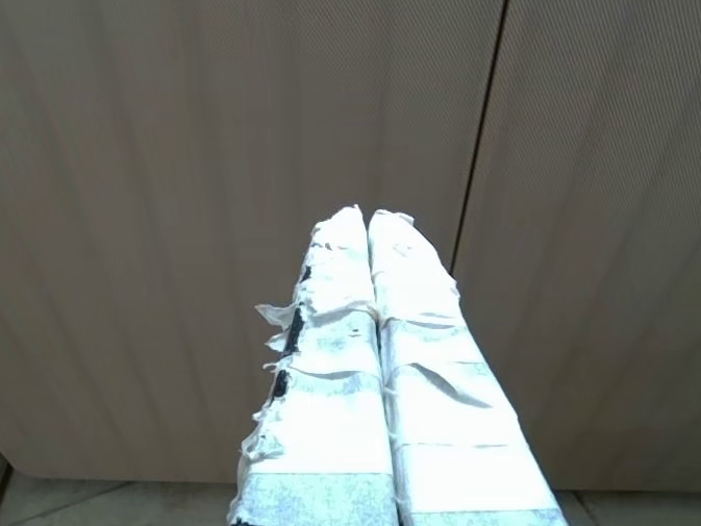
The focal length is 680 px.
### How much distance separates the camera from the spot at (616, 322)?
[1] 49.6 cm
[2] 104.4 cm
1

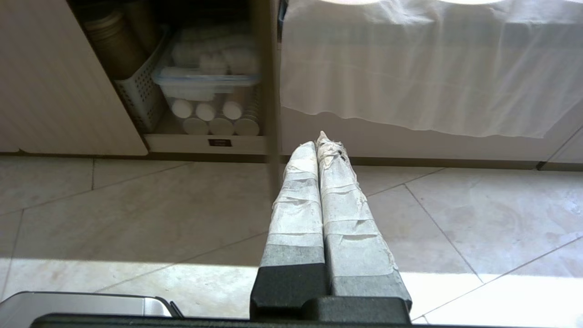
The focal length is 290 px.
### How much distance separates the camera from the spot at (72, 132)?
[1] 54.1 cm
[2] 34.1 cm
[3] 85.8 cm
3

